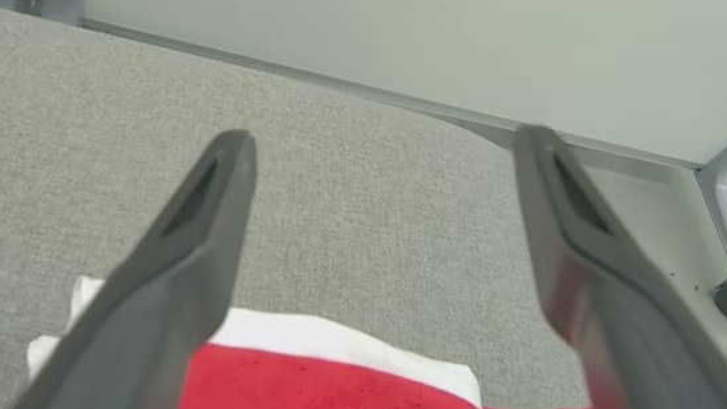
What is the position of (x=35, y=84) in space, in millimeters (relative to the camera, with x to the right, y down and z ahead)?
(-170, -61, 334)

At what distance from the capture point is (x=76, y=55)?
355mm

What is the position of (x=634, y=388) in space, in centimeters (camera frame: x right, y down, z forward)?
(2.8, 1.8, 7.0)

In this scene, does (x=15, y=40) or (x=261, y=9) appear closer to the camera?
(x=15, y=40)

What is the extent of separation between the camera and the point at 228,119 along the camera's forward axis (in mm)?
369

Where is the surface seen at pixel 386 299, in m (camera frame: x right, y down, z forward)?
(0.012, 0.047, 0.346)

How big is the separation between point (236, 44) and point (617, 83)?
470 mm

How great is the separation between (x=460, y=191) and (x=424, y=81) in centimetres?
41.9

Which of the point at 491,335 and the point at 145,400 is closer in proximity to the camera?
the point at 145,400

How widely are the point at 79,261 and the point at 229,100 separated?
0.130 metres

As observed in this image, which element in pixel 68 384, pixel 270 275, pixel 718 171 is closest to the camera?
pixel 68 384

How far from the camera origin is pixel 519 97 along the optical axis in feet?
2.711

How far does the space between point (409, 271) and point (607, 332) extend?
0.285 m

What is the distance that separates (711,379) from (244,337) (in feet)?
0.564

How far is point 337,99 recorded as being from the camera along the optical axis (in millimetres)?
413

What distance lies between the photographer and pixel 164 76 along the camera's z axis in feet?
1.210

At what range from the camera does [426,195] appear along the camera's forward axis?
39.6 centimetres

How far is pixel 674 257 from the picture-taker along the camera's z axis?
0.951 meters

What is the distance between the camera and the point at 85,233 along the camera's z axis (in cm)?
30.0

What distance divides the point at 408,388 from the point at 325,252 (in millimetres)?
122

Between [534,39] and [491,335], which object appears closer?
[491,335]

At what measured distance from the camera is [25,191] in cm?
29.9

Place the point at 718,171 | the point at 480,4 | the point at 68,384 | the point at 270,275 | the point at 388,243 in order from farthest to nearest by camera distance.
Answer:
1. the point at 718,171
2. the point at 480,4
3. the point at 388,243
4. the point at 270,275
5. the point at 68,384
